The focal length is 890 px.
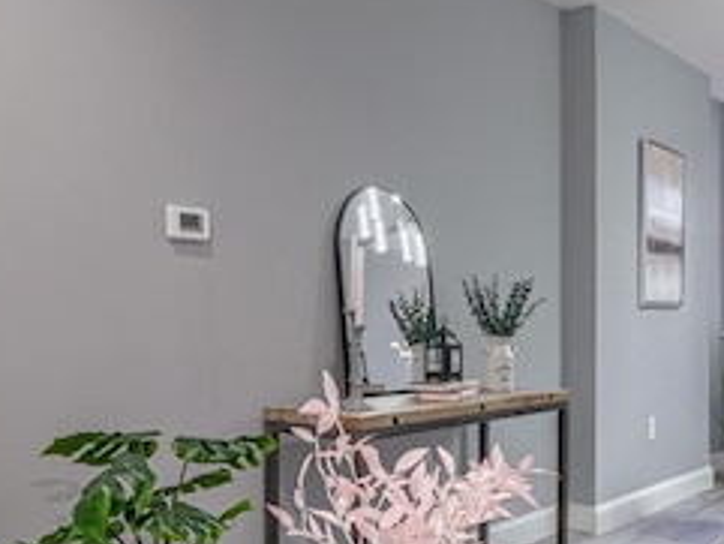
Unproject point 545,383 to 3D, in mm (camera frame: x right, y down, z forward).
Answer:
(874, 531, 4090)

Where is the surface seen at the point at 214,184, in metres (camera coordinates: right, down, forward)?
(-0.43, -0.25, 2.75)

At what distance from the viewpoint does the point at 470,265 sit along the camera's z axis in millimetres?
3719

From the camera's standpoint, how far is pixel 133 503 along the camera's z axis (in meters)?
2.03

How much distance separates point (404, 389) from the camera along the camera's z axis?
322 centimetres

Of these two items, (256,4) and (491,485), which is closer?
(491,485)

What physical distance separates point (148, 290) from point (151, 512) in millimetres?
712

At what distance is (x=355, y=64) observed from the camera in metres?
3.24

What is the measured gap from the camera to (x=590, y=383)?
4.13 metres

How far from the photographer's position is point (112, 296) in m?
2.48

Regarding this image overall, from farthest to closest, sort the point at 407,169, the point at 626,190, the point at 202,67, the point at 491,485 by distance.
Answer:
the point at 626,190 > the point at 407,169 > the point at 202,67 > the point at 491,485

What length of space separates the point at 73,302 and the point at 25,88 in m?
0.54

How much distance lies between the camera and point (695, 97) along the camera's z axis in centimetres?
519

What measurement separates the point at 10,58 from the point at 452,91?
6.05ft

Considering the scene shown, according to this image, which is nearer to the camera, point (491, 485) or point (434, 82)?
point (491, 485)

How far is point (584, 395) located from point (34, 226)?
2708 mm

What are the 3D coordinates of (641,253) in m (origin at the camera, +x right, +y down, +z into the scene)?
(1.48, -0.09, 4.56)

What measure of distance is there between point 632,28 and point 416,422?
278 cm

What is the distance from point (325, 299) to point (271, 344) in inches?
11.1

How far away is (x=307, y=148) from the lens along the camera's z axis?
3.04m

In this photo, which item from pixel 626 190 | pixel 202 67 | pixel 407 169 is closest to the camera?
pixel 202 67

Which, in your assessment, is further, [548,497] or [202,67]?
[548,497]

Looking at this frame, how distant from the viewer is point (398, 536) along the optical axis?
1.23 m
